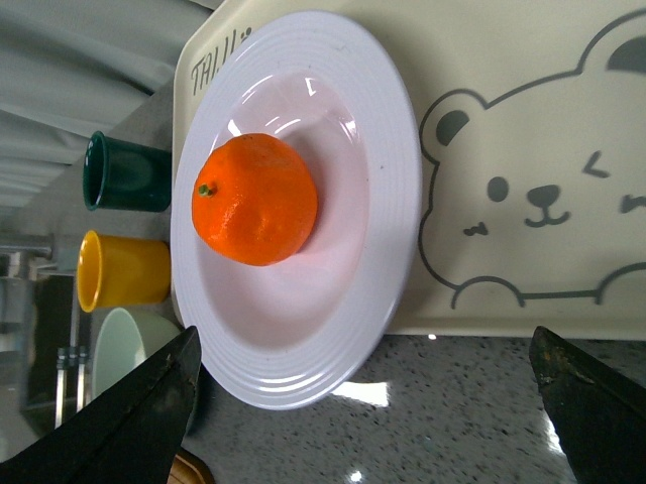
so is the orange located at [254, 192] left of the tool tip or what yes
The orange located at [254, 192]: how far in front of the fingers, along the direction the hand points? about 11.5 cm
